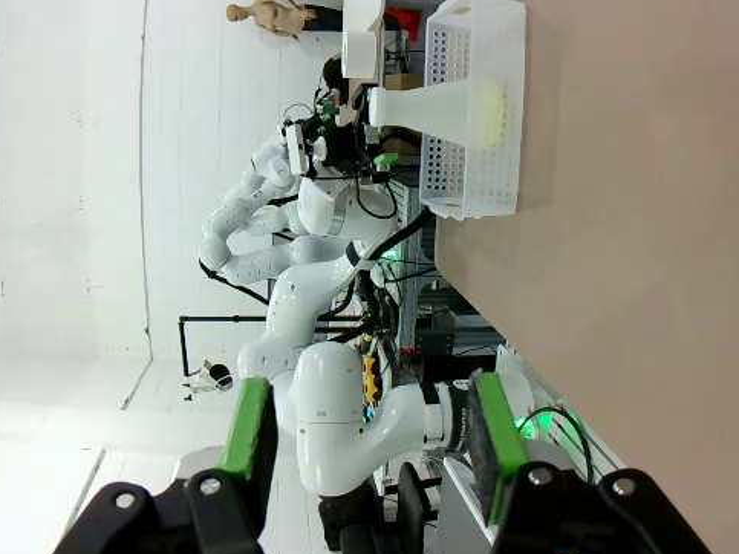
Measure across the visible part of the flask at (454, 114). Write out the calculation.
True size ≈ 17.5 cm
Opposite edges: (371, 114), (504, 114)
Size in the image = 504 - 371 = 133 px
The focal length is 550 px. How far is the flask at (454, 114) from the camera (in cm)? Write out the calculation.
Distance = focal length × true size / size in the image = 550 × 17.5 / 133 = 72.4 cm
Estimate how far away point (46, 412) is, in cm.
379.1
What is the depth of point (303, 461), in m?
0.84
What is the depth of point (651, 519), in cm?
8.7
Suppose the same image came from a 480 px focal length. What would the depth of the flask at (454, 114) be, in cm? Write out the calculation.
Distance = focal length × true size / size in the image = 480 × 17.5 / 133 = 63.2 cm
